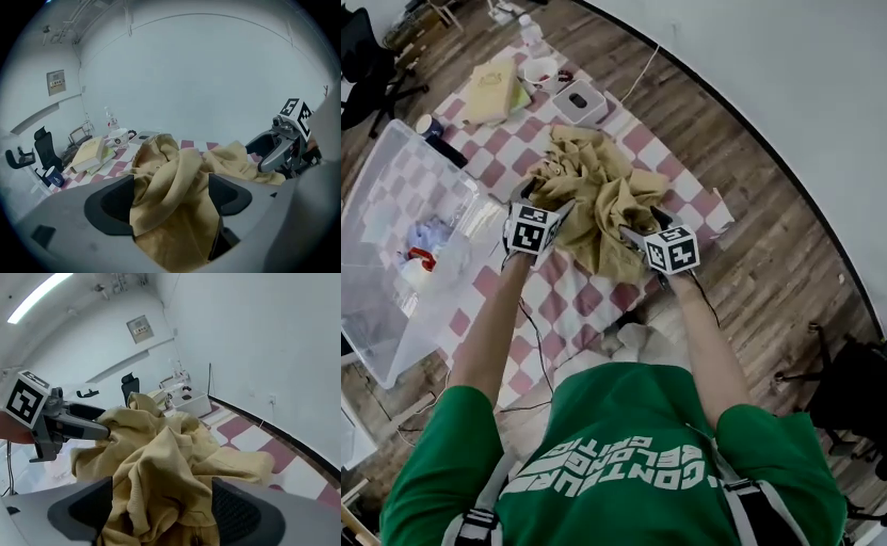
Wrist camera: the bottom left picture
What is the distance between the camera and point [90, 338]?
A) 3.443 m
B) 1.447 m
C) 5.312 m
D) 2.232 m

D)

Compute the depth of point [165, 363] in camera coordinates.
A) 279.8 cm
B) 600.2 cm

A)

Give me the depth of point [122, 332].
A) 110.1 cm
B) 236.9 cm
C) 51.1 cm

B)

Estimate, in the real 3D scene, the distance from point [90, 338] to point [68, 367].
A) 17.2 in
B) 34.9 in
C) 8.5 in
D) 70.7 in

B)

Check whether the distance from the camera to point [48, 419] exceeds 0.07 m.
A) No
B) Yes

B)

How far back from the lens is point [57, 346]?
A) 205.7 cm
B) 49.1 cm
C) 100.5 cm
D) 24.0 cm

A)

